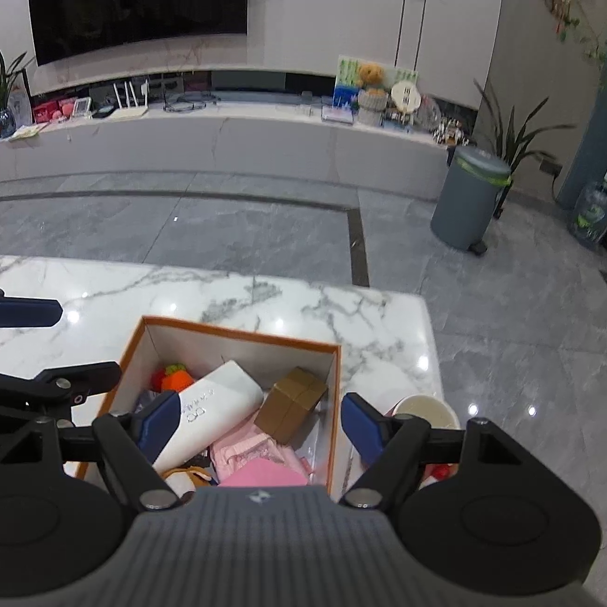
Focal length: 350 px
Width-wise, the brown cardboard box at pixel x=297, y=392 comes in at 44 mm.
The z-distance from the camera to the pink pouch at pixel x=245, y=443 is 348 mm.
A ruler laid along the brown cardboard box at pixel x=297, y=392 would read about 79 mm.
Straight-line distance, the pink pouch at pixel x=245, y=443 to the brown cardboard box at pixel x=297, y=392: 77 mm.
